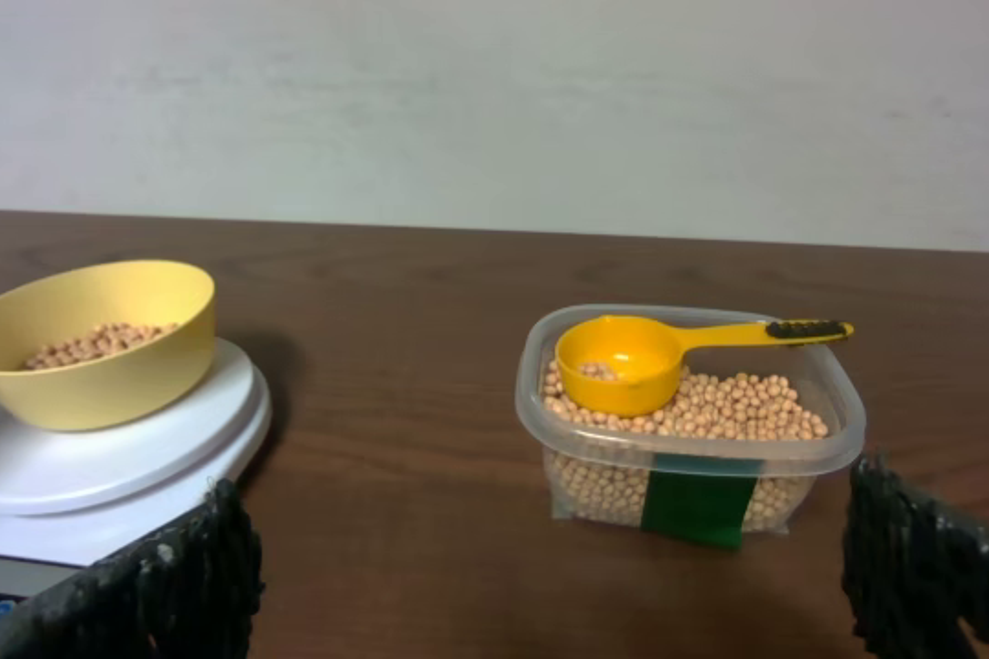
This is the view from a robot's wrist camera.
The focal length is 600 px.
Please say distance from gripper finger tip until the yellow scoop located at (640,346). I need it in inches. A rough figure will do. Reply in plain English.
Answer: The yellow scoop located at (640,346) sits 9 inches from the gripper's fingertips.
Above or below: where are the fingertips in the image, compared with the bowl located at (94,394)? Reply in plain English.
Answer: The fingertips appear below the bowl located at (94,394) in the image.
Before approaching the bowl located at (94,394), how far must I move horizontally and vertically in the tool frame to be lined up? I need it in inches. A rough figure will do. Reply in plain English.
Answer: Aligning the claw with the bowl located at (94,394) in the end effector's frame takes 8 inches left and 3 inches down.
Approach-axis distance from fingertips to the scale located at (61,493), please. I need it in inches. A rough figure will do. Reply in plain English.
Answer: Along the gripper's pointing direction, the scale located at (61,493) lies ahead of the fingertips by 5 inches.
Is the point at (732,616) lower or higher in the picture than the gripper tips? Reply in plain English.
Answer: The point at (732,616) is lower in the picture.
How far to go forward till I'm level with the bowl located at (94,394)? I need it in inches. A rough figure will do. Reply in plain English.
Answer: For the fingertips to be even with the bowl located at (94,394), the arm must advance 6 inches.
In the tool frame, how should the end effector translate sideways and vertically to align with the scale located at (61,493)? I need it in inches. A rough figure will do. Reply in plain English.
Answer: To center the scale located at (61,493) on the tool axis, the gripper moves 8 inches left and 4 inches down.
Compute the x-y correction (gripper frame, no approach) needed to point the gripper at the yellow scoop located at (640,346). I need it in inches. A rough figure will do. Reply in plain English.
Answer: The sideways and vertical offset from the gripper's axis to the yellow scoop located at (640,346) is 2 inches right and 3 inches down.
